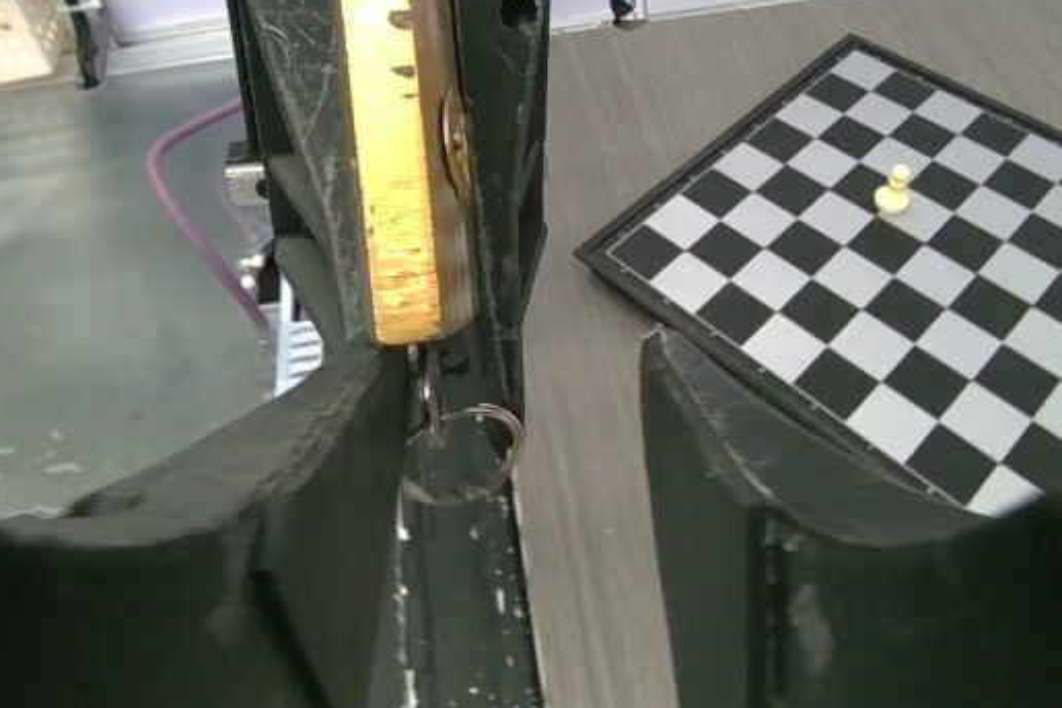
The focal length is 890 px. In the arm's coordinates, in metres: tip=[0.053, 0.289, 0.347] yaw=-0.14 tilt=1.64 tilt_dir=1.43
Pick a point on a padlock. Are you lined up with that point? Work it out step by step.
Padlock: pixel (392, 1)
Where the gripper would land if lowered straight down: (525, 371)
Offset right in the image: about -0.011 m
Offset up in the image: about 0.008 m
Image right, in the arm's axes = (cos(yaw), sin(yaw)) = (cos(-0.14), sin(-0.14)) = (0.990, -0.140)
Image up, in the arm's axes = (-sin(yaw), cos(yaw)) = (0.140, 0.990)
Move = offset right * image right + offset up * image up = -0.011 * (0.990, -0.140) + 0.008 * (0.140, 0.990) = (-0.010, 0.009) m
Target = tip + move = (0.053, 0.289) + (-0.010, 0.009) = (0.043, 0.298) m
Distance to move = sqrt((-0.010)^2 + 0.009^2) = 0.013 m
Lined up (within 0.02 m)? 0.013 < 0.02, so yes
